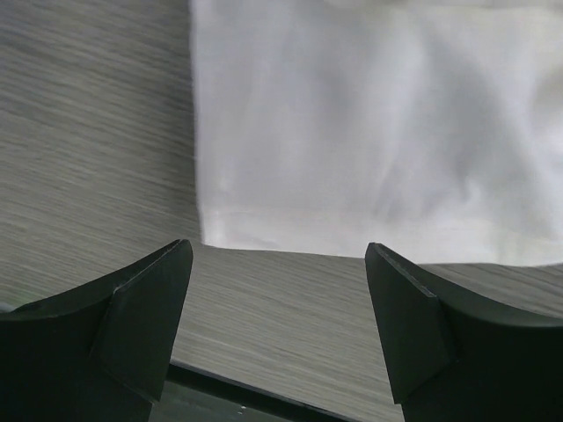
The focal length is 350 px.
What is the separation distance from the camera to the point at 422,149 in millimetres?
144

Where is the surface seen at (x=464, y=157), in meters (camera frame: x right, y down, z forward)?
(0.076, -0.022, 0.144)

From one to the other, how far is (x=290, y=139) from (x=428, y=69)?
6.0 centimetres

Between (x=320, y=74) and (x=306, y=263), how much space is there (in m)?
0.09

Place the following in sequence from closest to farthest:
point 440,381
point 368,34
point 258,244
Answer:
point 440,381
point 368,34
point 258,244

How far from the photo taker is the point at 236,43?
0.443ft

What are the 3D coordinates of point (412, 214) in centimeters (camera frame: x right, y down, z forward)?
(5.9, 0.2, 15.8)

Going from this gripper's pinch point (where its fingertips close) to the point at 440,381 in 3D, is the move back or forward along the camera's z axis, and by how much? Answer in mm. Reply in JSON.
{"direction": "back", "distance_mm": 69}

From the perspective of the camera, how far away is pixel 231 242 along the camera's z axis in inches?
6.92

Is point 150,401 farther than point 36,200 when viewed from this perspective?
No

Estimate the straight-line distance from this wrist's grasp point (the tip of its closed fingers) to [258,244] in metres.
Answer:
0.03

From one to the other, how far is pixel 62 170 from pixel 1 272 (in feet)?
0.30

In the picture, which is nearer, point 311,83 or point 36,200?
point 311,83

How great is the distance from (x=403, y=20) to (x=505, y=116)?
55mm

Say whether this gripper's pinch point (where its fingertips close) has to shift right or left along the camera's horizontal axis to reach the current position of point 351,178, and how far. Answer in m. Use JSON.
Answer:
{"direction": "right", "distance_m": 0.033}

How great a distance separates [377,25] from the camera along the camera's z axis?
0.416 feet

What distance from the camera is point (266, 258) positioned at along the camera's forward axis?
17.8 centimetres

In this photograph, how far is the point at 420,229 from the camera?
16.0 centimetres

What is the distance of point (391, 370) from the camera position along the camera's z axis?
4.61 inches

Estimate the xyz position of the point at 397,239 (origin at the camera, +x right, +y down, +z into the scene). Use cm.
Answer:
(5.4, 1.4, 16.4)

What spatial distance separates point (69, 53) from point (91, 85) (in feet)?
0.05

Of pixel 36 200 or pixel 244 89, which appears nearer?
pixel 244 89

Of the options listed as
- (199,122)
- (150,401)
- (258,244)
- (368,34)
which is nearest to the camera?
(150,401)

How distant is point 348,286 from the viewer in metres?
0.18

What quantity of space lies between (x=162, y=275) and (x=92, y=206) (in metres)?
0.09

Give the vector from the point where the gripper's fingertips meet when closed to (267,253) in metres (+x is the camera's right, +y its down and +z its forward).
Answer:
(-0.005, 0.004, 0.027)

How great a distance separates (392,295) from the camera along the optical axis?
114 mm
